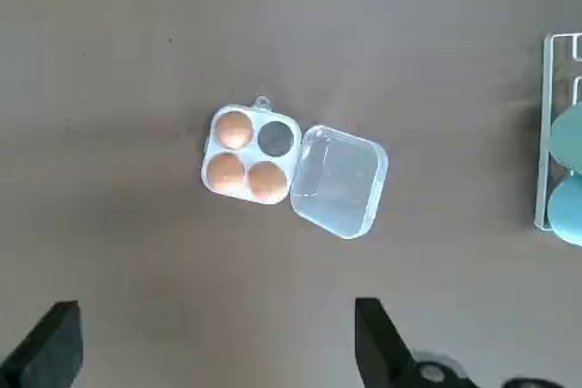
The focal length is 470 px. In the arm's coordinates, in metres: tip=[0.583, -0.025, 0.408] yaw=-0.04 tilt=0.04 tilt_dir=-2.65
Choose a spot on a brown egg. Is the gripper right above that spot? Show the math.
Brown egg: pixel (234, 130)
Spot straight below the gripper: (253, 142)
Gap right in the picture: about -0.020 m
Gap up in the picture: about 0.015 m
Picture right, in the arm's axes = (cos(yaw), sin(yaw)) = (cos(-0.04), sin(-0.04)) = (0.999, -0.040)
Picture up, in the arm's axes = (-sin(yaw), cos(yaw)) = (0.040, 0.999)
Move = gap right * picture right + gap up * picture up = -0.020 * (0.999, -0.040) + 0.015 * (0.040, 0.999) = (-0.019, 0.016) m
Target = tip + move = (0.583, -0.025) + (-0.019, 0.016) = (0.564, -0.009) m
Distance to move = sqrt((-0.019)^2 + 0.016^2) = 0.025 m
Lined up (within 0.02 m)? 0.025 >= 0.02, so no
